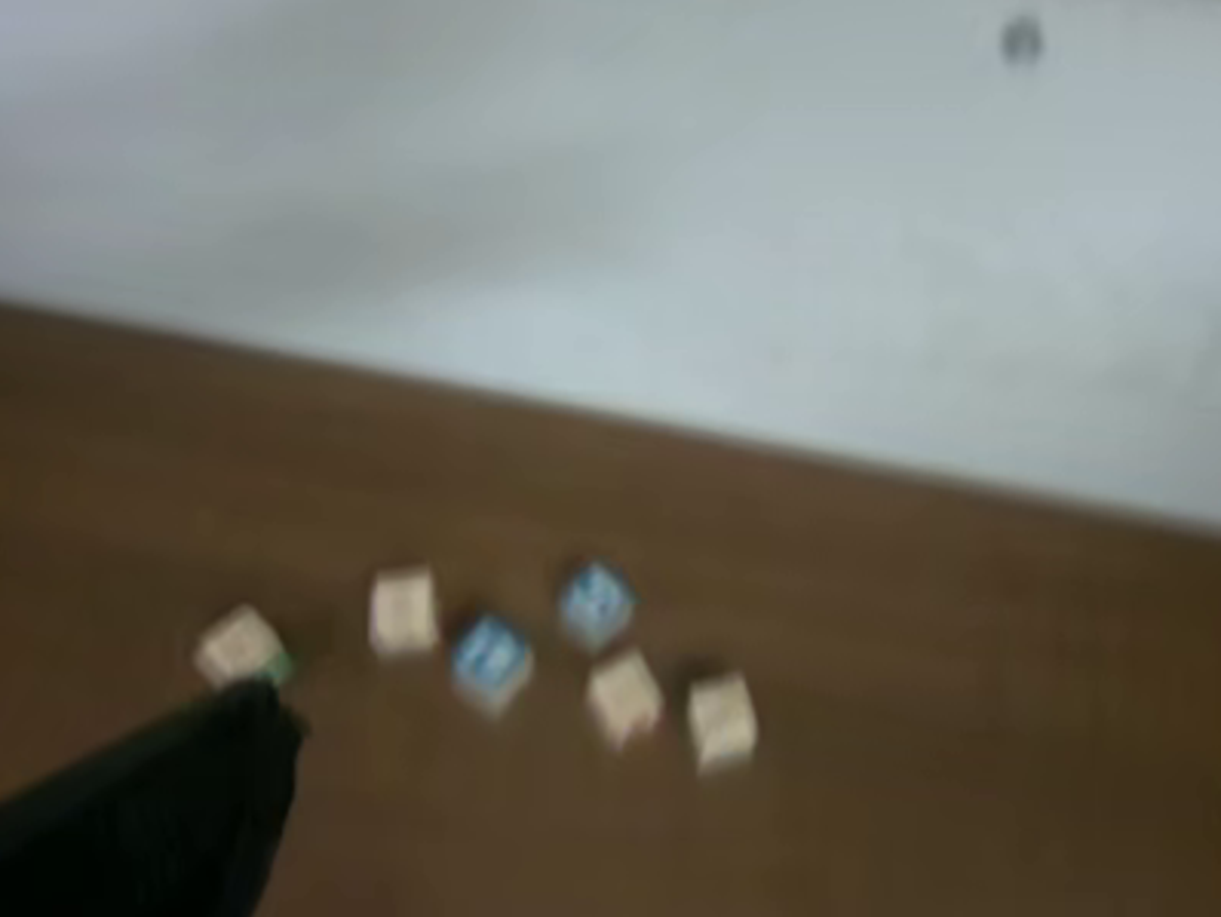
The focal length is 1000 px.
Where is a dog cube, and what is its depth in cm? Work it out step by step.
Position in the image: (624, 694)
Opposite edges: (604, 663), (643, 732)
Apparent span = √((643 - 604)² + (732 - 663)²) = 79 px
Real span ≈ 4.2 cm
Distance from the camera = focal length × real span / apparent span = 1000 × 4.2 / 79 = 53.2 cm
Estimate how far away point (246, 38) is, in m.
0.457
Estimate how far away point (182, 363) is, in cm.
65.9
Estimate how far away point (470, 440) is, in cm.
64.5
